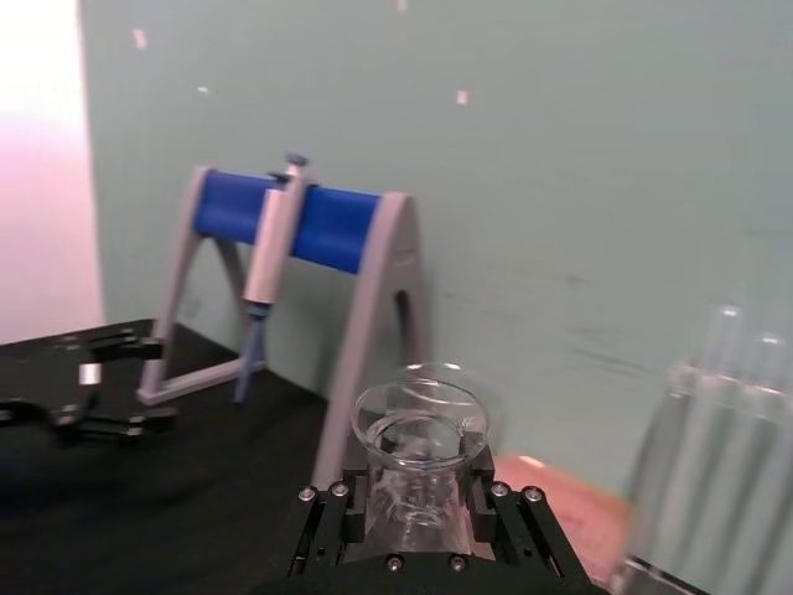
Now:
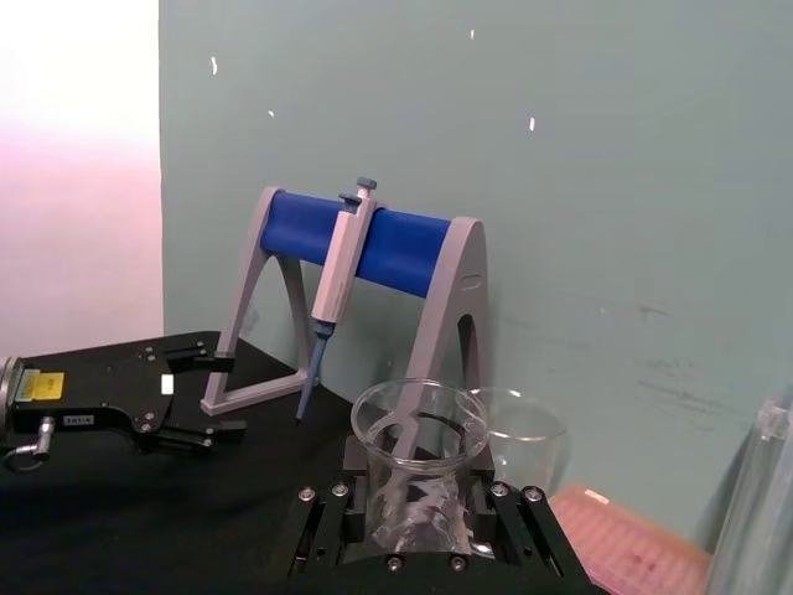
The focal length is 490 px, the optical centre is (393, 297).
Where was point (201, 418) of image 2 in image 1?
[133, 407]
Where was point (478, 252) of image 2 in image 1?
[411, 227]
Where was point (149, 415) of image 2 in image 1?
[68, 407]
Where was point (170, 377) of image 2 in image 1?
[90, 366]
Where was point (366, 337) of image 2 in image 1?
[308, 318]
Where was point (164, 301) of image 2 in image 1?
[101, 291]
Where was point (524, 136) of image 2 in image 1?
[455, 110]
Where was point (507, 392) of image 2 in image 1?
[447, 366]
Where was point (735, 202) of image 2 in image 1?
[651, 171]
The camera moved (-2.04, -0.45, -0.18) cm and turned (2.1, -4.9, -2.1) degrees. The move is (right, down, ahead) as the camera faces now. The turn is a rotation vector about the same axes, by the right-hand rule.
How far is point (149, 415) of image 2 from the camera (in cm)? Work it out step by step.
Match in image 1: (68, 407)
Lens distortion: small
Corrected for the turn = (68, 407) rotated by (-2.1, 4.9, 2.1) degrees = (119, 409)
Parallax in x = 119 - 149 = -30 px
Pixels from centre = 119 - 393 = -274 px
Depth = (focal length × move right - pixels from centre × move ahead) / parallax = (490 × (-2.04) - (-274) × (-0.18)) / (-30) = (-999.6 - 49.32) / (-30) = -1048.92 / (-30) = 35.0 cm
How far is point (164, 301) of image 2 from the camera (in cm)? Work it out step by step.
Match in image 1: (101, 291)
Lens distortion: small
Corrected for the turn = (101, 291) rotated by (-2.1, 4.9, 2.1) degrees = (155, 299)
Parallax in x = 155 - 164 = -9 px, too small to triangulate
Depth ≈ 106.8 cm
